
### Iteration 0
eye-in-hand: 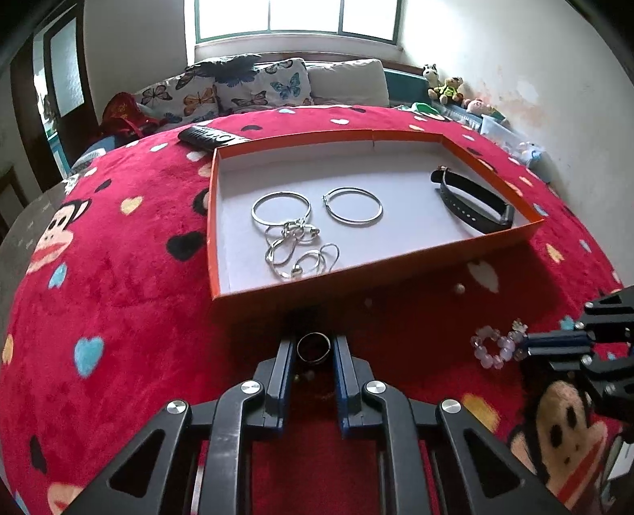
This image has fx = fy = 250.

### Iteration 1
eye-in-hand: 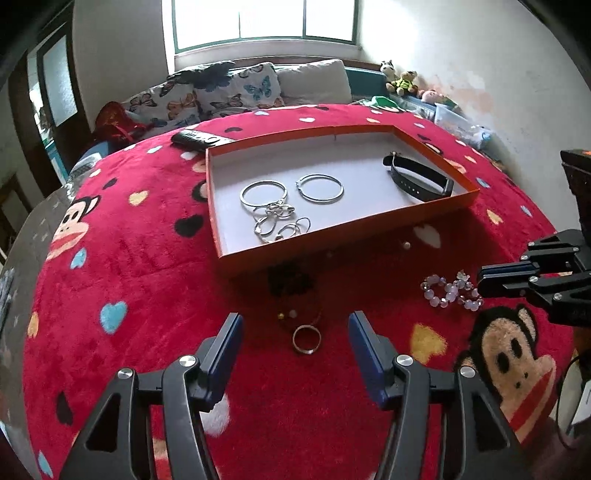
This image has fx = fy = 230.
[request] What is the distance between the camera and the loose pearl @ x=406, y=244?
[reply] 0.182 m
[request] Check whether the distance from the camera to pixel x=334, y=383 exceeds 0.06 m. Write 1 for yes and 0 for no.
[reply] 1
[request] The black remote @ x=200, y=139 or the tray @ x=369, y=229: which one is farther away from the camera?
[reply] the black remote
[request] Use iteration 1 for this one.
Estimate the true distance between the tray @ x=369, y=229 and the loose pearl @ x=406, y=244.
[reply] 0.038 m
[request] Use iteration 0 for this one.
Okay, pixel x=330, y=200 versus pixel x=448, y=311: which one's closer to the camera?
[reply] pixel x=448, y=311
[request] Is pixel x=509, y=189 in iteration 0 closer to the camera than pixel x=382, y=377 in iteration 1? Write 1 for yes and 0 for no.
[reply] 0
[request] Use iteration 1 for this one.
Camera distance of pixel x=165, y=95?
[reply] 1.051 m
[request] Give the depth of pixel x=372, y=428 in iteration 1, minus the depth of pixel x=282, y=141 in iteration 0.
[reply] -0.147 m
